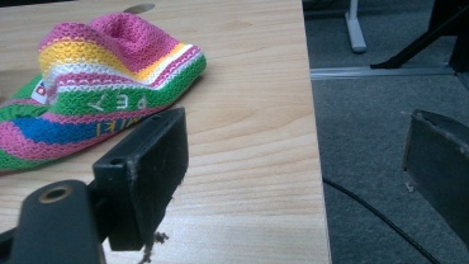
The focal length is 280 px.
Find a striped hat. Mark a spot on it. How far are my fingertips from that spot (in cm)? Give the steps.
Where the fingertips would meet: at (290, 127), depth ~ 11.2 cm
Striped hat: at (95, 93), depth ~ 17.3 cm
Ahead = object depth - fingertip depth = 17.3 - 11.2 = 6.1 cm
Right of the fingertips ~ -11.8 cm
Down from the fingertips ~ -1.8 cm
Total distance = sqrt(ahead**2 + right**2 + down**2) = sqrt(6.1**2 + (-11.8)**2 + (-1.8)**2) = 13.4 cm
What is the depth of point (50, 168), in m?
0.18
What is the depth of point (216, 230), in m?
0.14
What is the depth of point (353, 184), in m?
0.80
